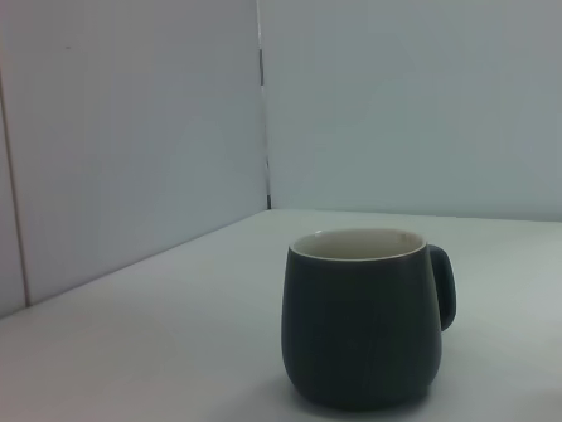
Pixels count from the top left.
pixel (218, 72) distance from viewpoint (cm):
86
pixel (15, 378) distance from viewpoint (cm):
50
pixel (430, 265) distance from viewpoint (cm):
44
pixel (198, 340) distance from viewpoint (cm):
55
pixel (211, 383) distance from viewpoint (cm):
47
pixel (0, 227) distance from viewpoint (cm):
61
